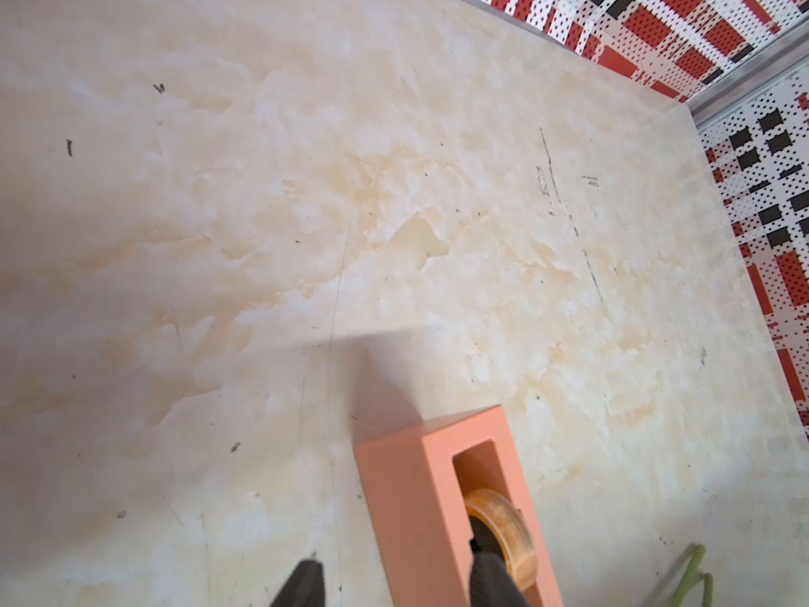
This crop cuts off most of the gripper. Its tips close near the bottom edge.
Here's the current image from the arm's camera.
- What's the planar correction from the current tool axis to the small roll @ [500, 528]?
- 36 mm right; 31 mm down.
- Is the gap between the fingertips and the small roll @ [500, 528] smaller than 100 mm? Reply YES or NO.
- YES.
